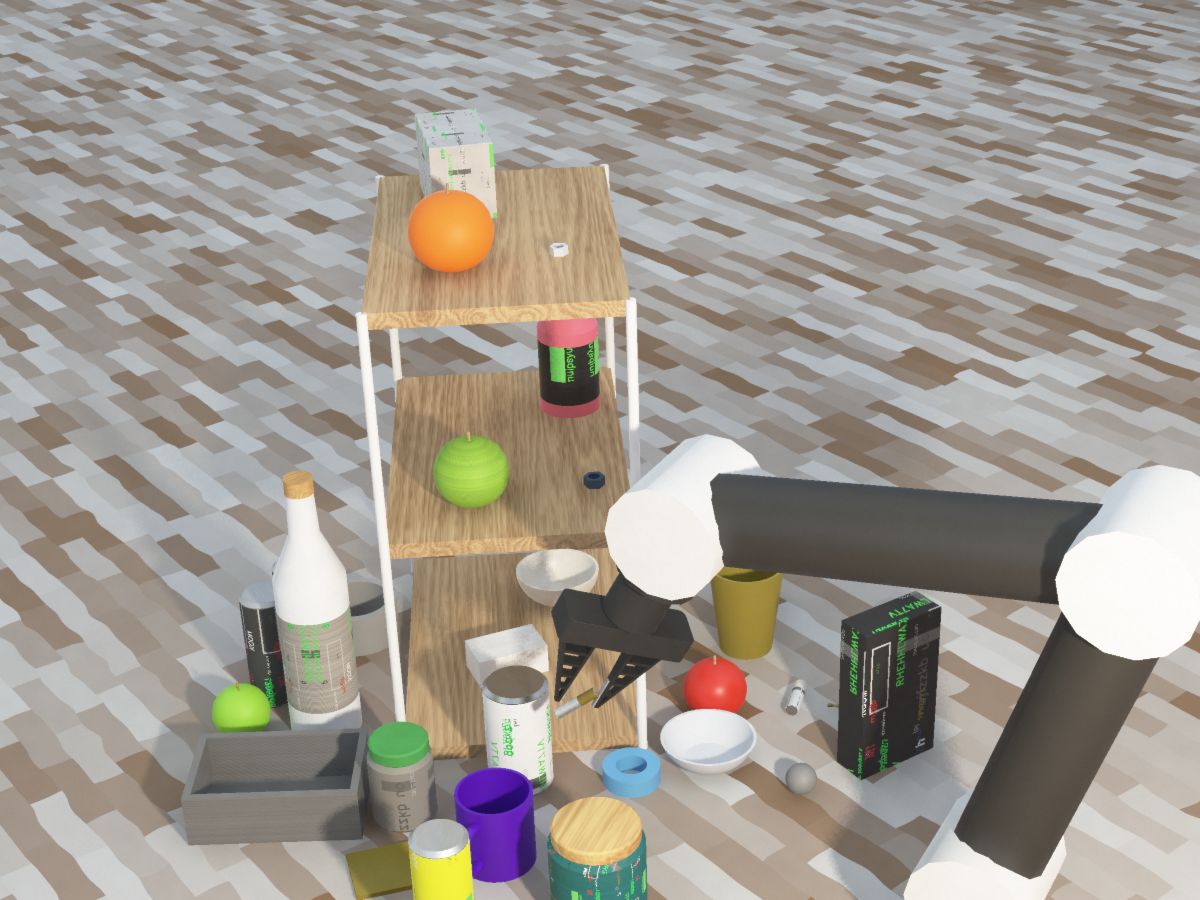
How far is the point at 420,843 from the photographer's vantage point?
161.5 centimetres

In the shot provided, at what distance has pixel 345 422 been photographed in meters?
2.668

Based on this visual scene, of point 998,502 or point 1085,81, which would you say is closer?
point 998,502

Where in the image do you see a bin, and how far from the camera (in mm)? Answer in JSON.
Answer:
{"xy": [277, 787], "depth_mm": 1907}

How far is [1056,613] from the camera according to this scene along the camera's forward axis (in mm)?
2158

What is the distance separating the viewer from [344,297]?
3.089 meters

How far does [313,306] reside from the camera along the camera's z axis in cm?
305.9

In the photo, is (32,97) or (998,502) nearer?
(998,502)

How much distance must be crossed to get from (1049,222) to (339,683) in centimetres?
183.5

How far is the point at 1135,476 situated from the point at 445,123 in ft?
2.819

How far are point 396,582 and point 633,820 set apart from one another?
0.671 meters

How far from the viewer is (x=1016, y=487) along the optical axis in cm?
243.1

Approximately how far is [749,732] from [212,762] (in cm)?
55.3

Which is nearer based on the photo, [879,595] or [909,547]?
[909,547]

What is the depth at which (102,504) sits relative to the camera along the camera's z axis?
2.470 meters

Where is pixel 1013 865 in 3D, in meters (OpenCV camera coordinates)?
(0.342, 0.344, 1.542)

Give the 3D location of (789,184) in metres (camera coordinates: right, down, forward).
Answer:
(0.358, -0.501, 3.520)

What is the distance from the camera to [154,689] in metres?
2.078
